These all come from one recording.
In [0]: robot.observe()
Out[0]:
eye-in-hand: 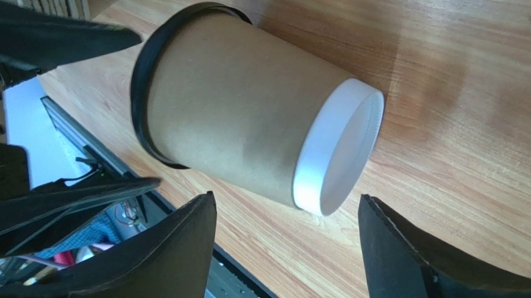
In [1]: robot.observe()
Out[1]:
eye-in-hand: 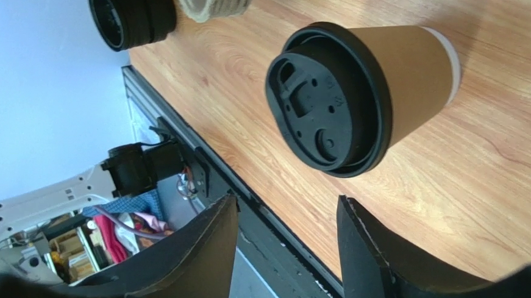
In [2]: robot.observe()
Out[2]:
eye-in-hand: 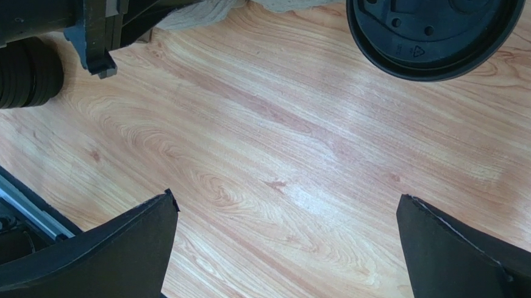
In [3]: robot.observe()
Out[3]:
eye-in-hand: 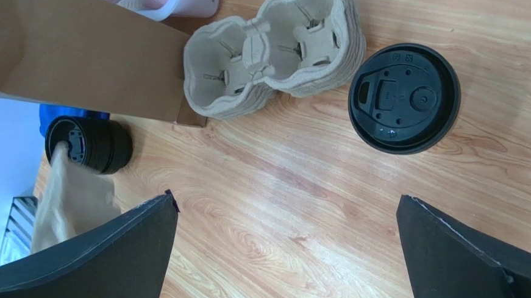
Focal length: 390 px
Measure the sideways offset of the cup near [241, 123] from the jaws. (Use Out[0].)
1.8 cm to the left.
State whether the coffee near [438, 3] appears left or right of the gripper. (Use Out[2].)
Right.
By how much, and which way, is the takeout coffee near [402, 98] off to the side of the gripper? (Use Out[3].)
8.9 cm to the right.
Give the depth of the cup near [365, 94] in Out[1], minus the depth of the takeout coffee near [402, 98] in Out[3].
-10.7 cm.
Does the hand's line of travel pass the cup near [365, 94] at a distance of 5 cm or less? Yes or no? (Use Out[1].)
Yes.
